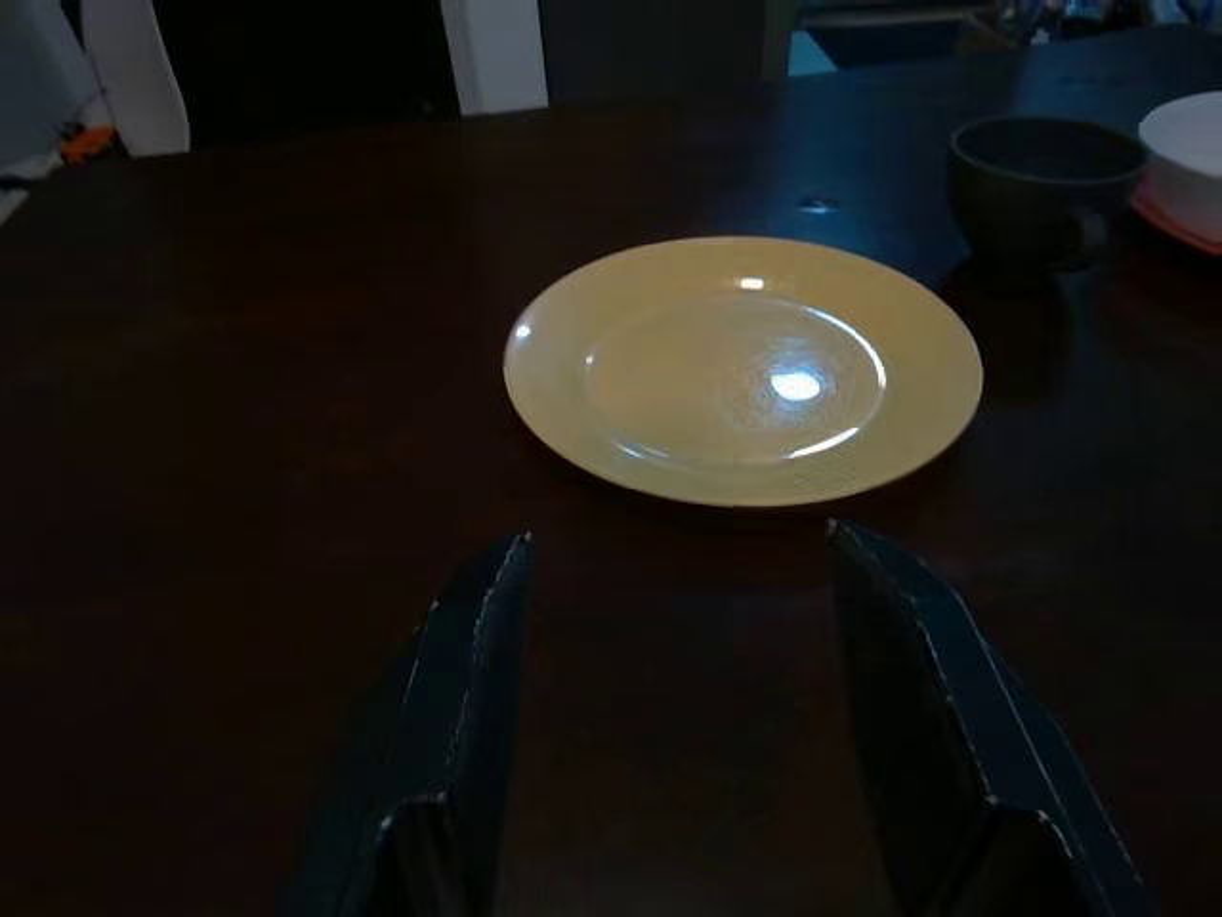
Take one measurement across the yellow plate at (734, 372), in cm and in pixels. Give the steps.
Actual size ~ 20.3 cm
Edges: (505, 372), (982, 372)
Size in the image = 982 - 505 = 477 px
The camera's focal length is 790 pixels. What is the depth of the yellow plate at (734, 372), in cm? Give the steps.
Depth = focal length * actual size / size in the image = 790 * 20.3 / 477 = 33.6 cm
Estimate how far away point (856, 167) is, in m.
0.537
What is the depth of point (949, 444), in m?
0.298
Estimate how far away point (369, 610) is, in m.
0.281
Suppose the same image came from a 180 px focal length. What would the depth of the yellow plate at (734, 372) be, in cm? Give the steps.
Depth = focal length * actual size / size in the image = 180 * 20.3 / 477 = 7.7 cm
